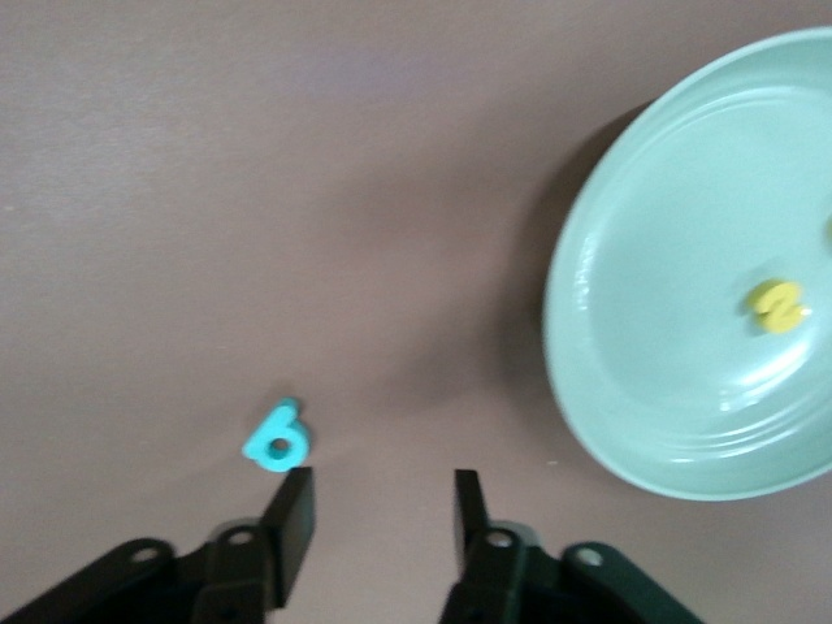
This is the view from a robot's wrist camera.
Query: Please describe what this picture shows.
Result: The picture shows a black two-fingered gripper above a plain greyish-brown surface, with a small blue piece shaped like a digit near its left finger and a pale green plate holding a small yellow piece on the right.
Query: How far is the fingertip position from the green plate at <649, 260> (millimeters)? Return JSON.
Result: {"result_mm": 149}
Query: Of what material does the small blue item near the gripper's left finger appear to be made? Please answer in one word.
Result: Plastic
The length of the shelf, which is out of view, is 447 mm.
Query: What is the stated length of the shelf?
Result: 447 mm
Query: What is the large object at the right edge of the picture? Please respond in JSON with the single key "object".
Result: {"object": "plate"}
